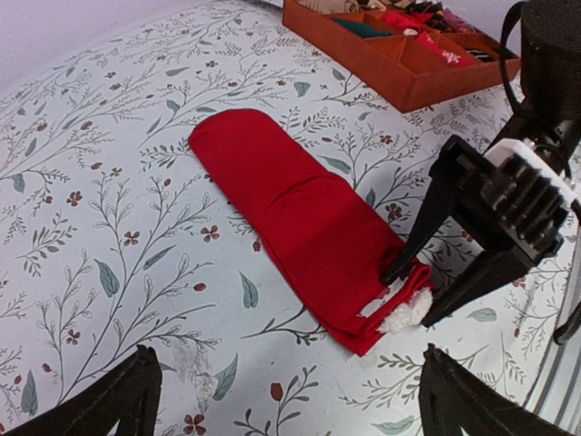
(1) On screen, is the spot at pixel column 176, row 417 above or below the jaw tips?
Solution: below
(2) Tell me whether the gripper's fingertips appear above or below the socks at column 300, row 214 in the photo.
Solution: below
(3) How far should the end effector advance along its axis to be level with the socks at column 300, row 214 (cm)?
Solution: 14.2 cm
